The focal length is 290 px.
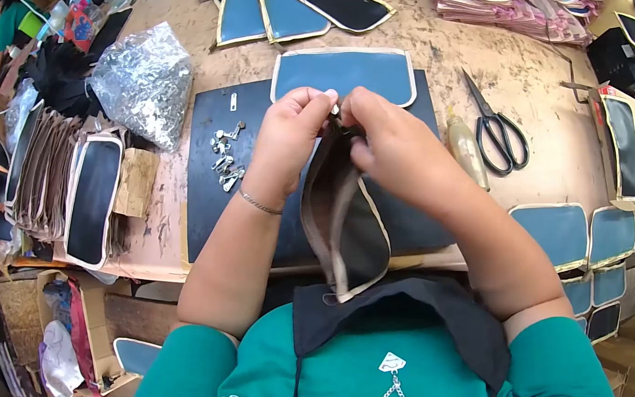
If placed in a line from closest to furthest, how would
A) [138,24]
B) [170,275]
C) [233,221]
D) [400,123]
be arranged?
[400,123] → [233,221] → [170,275] → [138,24]

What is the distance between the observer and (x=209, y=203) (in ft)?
1.368

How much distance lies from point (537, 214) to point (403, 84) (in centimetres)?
32.6

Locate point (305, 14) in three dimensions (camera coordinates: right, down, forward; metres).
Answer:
(-0.030, -0.357, 0.470)

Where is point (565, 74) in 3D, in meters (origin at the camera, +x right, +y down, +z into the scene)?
(0.578, -0.312, 0.432)

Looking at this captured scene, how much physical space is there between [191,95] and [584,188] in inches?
31.53

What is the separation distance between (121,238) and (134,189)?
104 mm

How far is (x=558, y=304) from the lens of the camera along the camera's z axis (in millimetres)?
217

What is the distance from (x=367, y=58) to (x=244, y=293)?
1.325 feet

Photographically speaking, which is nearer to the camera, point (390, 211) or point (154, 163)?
point (390, 211)

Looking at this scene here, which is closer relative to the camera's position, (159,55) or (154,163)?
(159,55)

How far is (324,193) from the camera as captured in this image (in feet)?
1.061

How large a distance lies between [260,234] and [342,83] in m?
0.280

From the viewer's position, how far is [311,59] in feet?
1.478

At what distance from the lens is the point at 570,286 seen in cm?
53.3

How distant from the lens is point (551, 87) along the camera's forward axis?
0.427 m

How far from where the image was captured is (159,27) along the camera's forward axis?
35.7cm

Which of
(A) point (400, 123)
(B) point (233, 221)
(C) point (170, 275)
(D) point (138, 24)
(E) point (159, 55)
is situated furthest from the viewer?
(D) point (138, 24)

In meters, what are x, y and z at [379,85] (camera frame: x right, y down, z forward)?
(0.095, -0.182, 0.420)

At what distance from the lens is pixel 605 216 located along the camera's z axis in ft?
1.179

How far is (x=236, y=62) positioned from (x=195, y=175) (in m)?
0.236

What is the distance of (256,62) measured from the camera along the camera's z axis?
48.6 cm

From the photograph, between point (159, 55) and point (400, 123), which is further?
point (159, 55)
